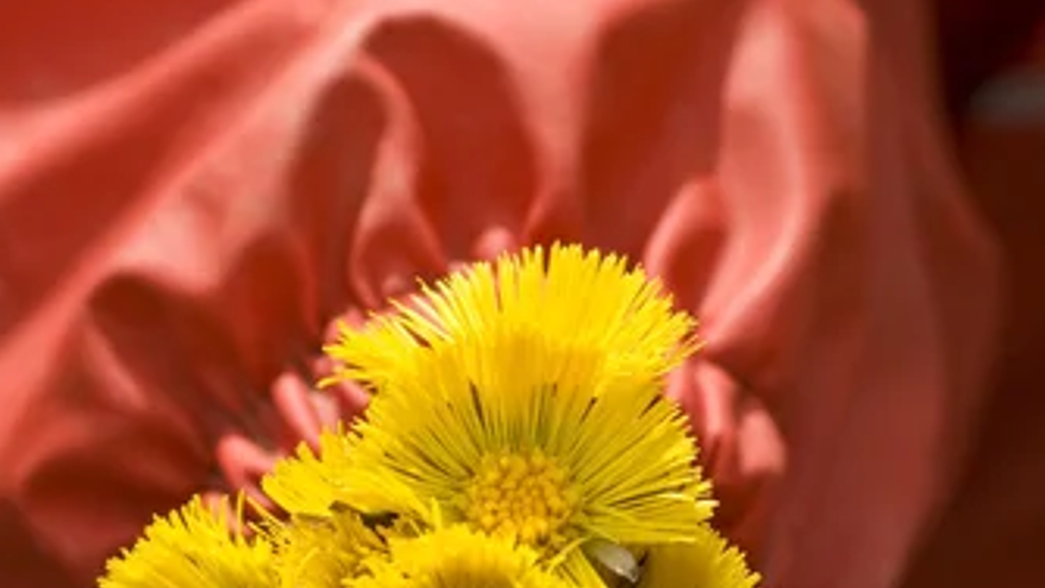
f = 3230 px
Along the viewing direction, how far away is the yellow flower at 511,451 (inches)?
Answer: About 13.2 in.
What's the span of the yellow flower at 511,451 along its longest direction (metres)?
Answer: About 0.043 m.
